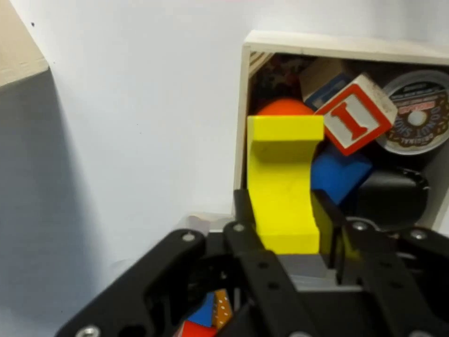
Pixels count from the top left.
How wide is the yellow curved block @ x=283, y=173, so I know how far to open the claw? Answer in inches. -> Roughly 1.2in.
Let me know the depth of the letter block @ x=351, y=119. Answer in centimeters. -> The letter block @ x=351, y=119 sits about 18.3cm away.
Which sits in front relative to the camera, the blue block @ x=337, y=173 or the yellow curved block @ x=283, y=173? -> Looks like the yellow curved block.
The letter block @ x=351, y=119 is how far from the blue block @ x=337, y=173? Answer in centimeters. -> 3.8cm
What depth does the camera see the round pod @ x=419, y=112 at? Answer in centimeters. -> 19.6cm, roughly.
